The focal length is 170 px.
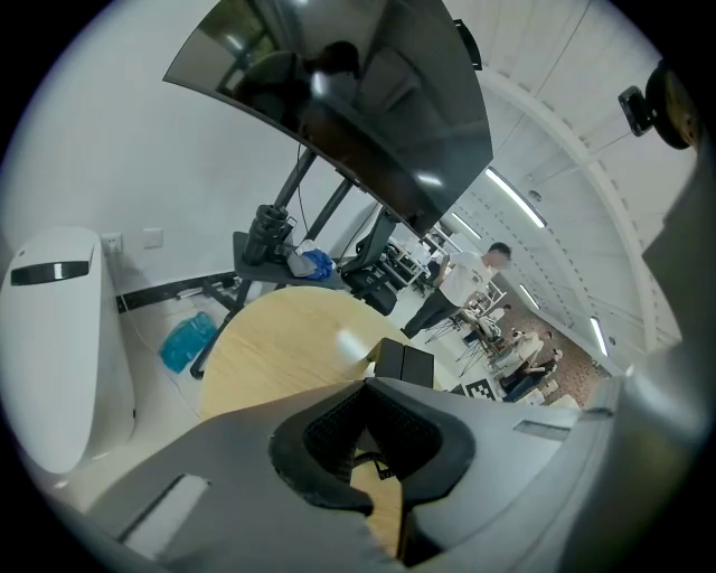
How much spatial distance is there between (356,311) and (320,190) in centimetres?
101.2

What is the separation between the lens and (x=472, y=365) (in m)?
2.513

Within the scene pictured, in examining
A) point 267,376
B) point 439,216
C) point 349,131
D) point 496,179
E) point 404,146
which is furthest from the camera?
point 496,179

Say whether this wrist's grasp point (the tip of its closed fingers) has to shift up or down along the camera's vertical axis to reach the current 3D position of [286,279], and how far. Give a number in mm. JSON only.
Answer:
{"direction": "up", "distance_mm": 80}

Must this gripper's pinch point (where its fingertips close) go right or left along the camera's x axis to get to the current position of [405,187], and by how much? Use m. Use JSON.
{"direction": "right", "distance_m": 0.167}

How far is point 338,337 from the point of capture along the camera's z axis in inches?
13.53

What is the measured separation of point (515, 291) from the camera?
129.22 inches

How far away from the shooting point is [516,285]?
3.253 m

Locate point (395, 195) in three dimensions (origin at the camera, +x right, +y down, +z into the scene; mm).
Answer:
(136, -359, 602)

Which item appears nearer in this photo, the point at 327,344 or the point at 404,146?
the point at 327,344

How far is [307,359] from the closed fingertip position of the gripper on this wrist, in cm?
18.8

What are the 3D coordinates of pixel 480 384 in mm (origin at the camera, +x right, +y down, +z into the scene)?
(192, 155, 215)

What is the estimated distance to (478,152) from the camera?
582 mm

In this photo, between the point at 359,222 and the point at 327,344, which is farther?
the point at 359,222

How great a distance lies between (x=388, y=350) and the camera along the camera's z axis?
29.2 centimetres

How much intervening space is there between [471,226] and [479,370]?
126.61 inches

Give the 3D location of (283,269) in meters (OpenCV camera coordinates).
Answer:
(-0.253, -0.060, 0.526)

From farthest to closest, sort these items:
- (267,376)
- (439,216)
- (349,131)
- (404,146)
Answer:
(439,216), (404,146), (349,131), (267,376)

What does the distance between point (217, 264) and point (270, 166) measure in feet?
2.001

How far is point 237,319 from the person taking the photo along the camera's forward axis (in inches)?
8.75

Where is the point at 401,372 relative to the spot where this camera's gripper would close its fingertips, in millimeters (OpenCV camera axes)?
(63, 95, 163)

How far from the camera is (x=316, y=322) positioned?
331mm

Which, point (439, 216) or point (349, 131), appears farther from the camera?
point (439, 216)

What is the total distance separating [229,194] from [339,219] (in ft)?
3.339

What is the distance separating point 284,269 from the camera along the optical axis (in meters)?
0.530

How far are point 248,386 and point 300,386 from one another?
7.2 centimetres

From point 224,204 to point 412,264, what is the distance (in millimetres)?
2491
